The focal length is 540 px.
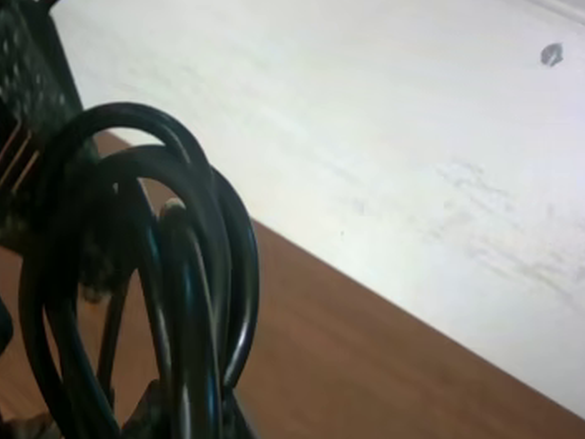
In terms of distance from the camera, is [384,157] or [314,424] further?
[384,157]

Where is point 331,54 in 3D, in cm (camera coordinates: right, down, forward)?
(4.0, -17.8, 59.4)

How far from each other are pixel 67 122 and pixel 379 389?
0.537 m

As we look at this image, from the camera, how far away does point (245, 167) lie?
69.8cm

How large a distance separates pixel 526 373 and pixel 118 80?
629 millimetres

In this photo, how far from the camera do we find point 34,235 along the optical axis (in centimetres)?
12.2

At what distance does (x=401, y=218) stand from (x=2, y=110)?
0.570 metres

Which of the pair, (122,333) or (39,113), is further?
(122,333)

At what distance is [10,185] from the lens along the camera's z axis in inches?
4.85

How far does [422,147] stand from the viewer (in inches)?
23.99

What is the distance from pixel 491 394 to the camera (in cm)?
66.1

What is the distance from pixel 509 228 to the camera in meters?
0.619

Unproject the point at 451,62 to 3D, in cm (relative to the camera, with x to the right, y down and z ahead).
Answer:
(15.2, -15.4, 56.0)

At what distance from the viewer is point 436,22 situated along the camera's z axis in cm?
54.9

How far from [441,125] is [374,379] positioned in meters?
0.279

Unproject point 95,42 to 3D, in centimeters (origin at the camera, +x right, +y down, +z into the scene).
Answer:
(-26.3, -23.8, 69.1)

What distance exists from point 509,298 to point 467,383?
108 millimetres

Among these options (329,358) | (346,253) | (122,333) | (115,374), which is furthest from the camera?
(346,253)

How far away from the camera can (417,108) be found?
593 millimetres

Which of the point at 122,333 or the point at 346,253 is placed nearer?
the point at 122,333

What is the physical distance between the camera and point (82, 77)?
0.726m

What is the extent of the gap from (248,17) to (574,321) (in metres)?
0.489

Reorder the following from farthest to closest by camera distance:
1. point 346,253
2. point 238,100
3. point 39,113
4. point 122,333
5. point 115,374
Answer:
point 346,253 → point 238,100 → point 122,333 → point 115,374 → point 39,113
